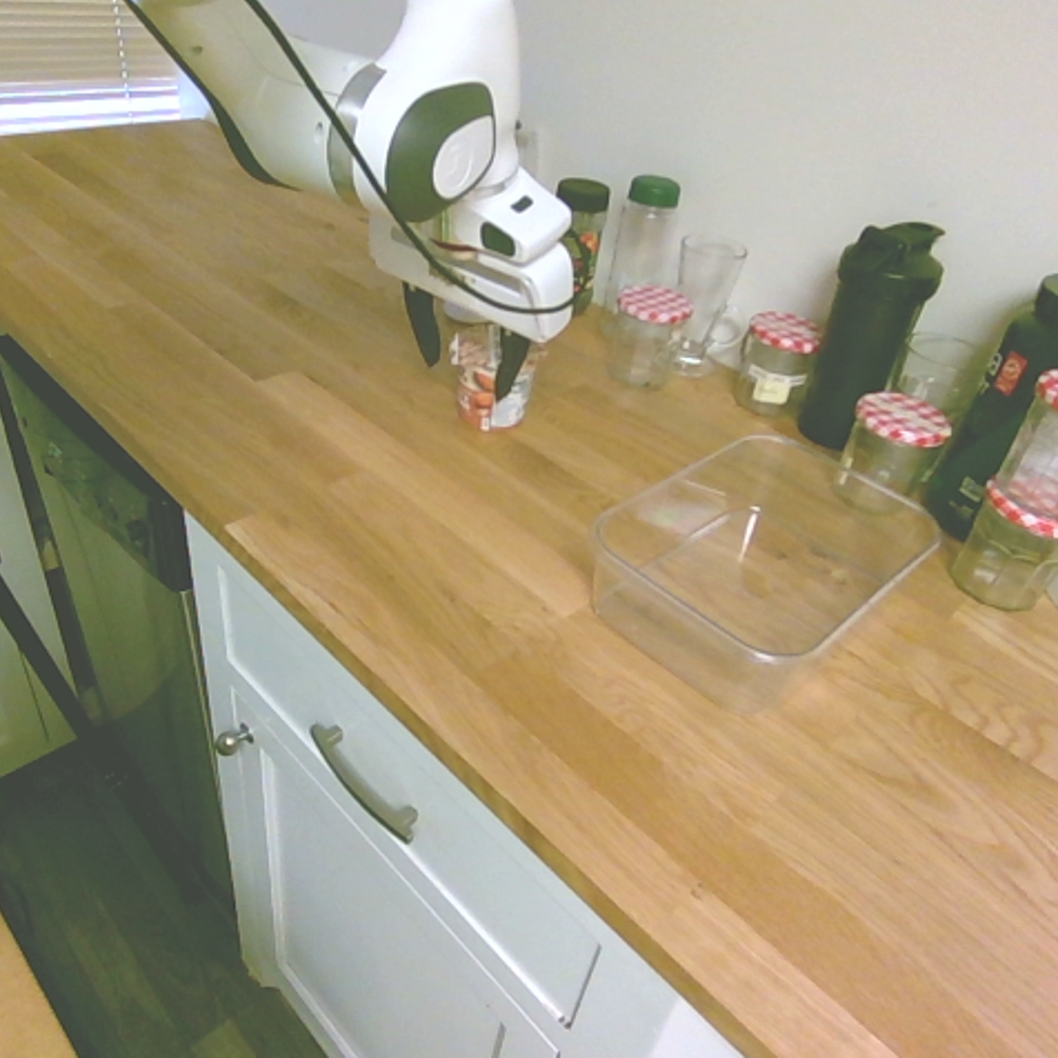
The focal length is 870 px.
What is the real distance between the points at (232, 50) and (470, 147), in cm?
15.5
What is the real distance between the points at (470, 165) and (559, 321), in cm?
16.2
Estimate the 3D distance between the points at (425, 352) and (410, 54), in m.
0.32
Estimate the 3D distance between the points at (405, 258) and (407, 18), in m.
0.23
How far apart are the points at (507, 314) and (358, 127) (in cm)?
21.8
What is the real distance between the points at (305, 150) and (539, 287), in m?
0.20
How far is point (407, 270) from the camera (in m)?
0.76
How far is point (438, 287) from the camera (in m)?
0.75
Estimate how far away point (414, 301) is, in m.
0.80
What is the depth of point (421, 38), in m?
0.54
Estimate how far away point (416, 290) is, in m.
0.78
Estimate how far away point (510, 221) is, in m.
0.65
